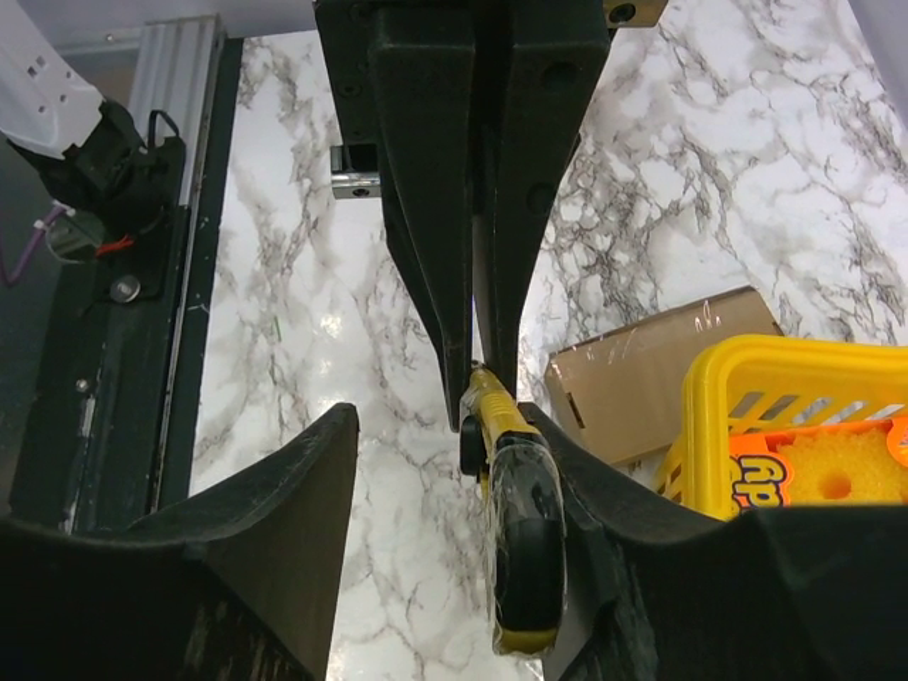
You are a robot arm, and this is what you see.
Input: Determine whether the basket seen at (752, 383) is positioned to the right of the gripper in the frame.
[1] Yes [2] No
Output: [1]
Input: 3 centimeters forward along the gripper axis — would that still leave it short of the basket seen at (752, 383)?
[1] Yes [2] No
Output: [1]
